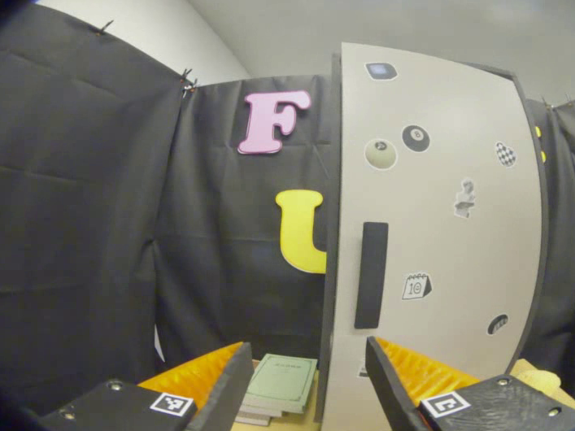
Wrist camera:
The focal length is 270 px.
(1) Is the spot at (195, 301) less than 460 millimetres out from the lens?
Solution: No
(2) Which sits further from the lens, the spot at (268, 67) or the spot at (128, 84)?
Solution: spot at (268, 67)
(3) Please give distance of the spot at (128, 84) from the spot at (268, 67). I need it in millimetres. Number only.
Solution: 2182
